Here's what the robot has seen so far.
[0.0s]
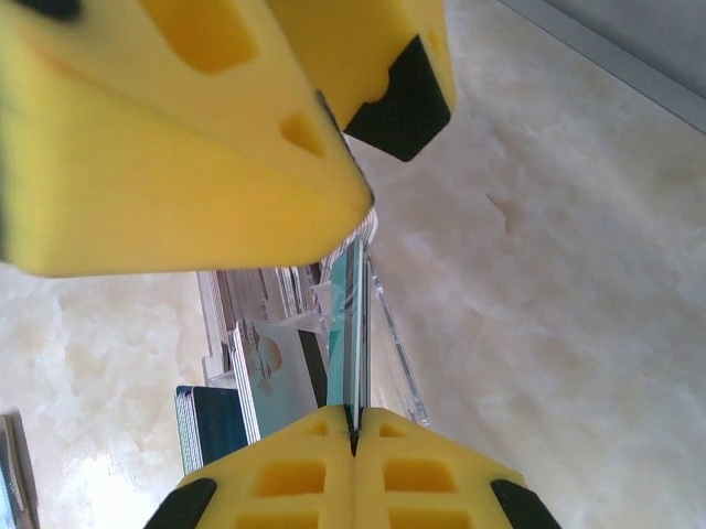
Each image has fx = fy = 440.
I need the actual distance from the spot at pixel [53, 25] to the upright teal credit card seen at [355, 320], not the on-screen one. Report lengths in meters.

0.078 metres

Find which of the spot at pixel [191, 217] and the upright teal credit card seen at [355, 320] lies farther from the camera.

The upright teal credit card seen at [355, 320]

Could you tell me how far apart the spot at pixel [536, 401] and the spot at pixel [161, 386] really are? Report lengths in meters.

0.202 metres

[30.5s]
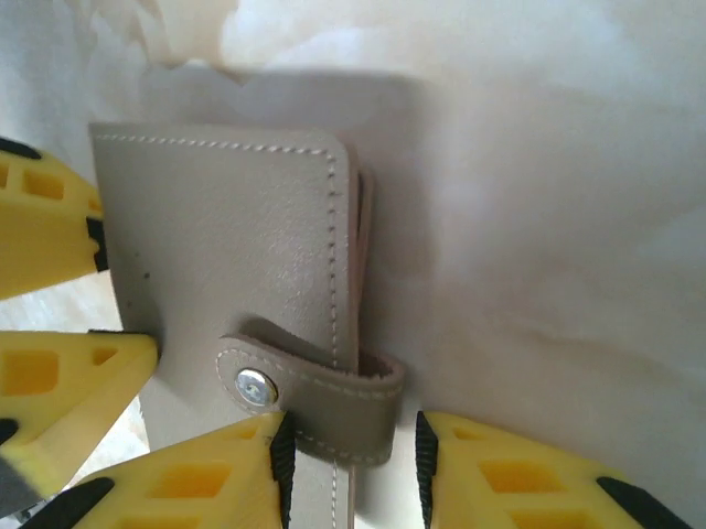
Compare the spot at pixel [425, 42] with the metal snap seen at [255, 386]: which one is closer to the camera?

The spot at pixel [425, 42]

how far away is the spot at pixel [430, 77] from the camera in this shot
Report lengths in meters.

0.073 metres

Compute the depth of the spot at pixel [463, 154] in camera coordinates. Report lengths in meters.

0.073 metres

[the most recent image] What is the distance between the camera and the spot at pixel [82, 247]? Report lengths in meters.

0.128 metres

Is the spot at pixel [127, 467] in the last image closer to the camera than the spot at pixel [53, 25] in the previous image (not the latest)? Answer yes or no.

No

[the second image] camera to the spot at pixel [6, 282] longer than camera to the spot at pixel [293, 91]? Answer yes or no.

Yes

